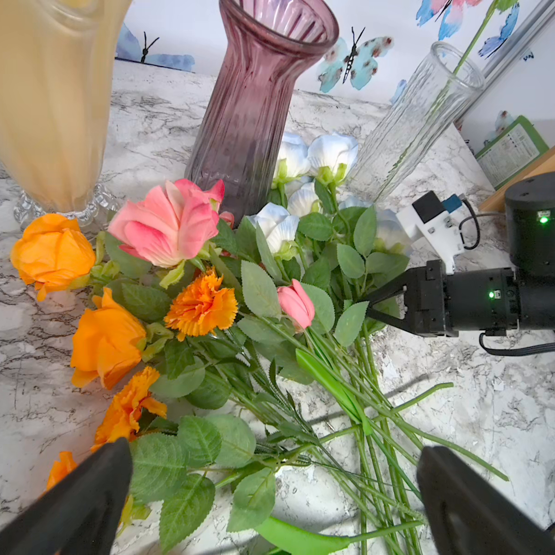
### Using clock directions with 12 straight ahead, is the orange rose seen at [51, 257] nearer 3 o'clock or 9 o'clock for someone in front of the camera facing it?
3 o'clock

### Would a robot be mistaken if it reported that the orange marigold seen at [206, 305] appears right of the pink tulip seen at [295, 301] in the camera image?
yes

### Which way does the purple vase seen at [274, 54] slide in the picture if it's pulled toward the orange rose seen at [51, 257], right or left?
left

